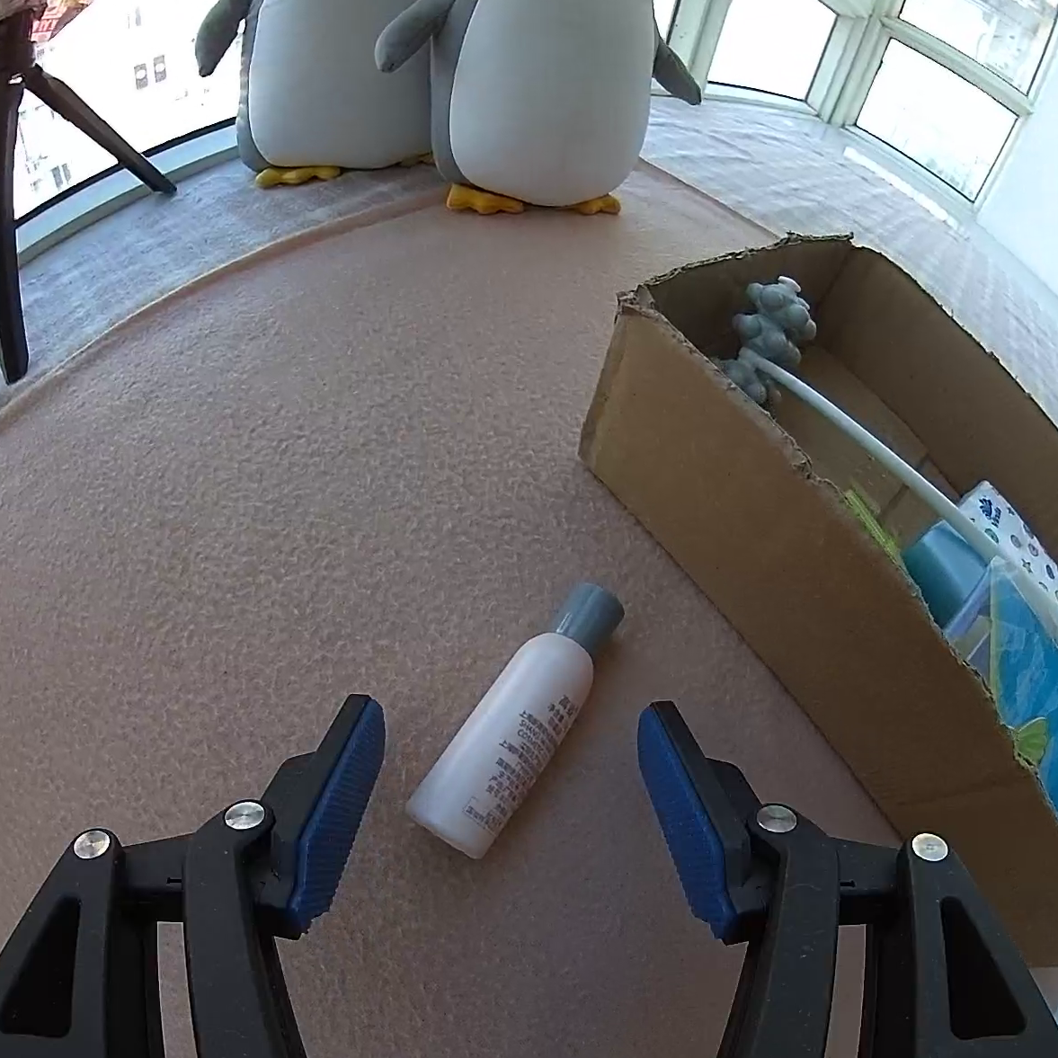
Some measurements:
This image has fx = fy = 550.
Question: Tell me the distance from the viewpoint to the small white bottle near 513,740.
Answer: 11.7 centimeters

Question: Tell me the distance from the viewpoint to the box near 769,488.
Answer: 11.3 centimeters

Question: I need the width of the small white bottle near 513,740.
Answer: 2.1 centimeters

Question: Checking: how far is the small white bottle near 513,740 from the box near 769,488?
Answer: 8.0 centimeters

